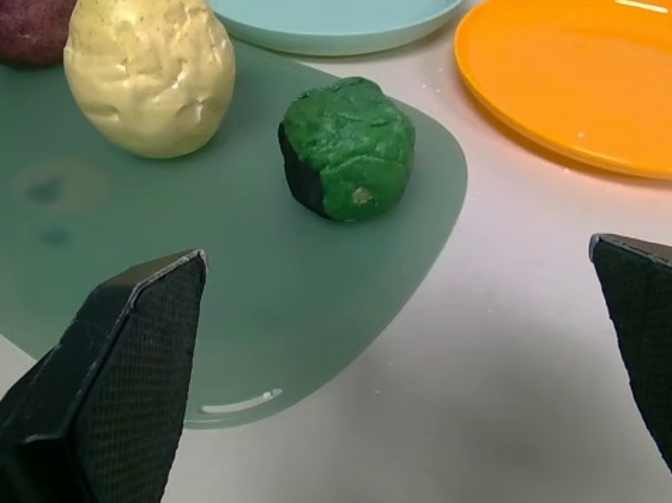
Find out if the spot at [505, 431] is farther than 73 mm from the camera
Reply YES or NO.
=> YES
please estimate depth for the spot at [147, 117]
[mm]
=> It's roughly 232 mm from the lens.
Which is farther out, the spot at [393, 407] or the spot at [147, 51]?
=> The more distant is the spot at [147, 51].
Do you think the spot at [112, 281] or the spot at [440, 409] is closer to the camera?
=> The spot at [112, 281] sits closer.
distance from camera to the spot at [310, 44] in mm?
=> The camera is 323 mm from the spot at [310, 44].
